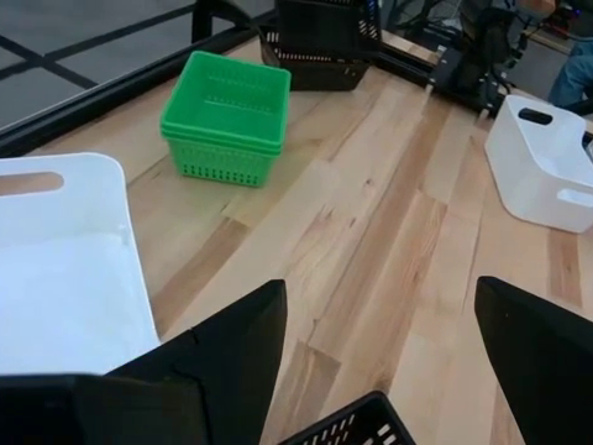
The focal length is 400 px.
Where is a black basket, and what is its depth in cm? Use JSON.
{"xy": [332, 26], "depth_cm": 62.7}
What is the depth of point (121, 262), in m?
0.334
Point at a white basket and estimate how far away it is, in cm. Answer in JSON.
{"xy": [555, 192], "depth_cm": 48.7}
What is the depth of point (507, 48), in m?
0.649
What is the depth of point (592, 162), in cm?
59.0
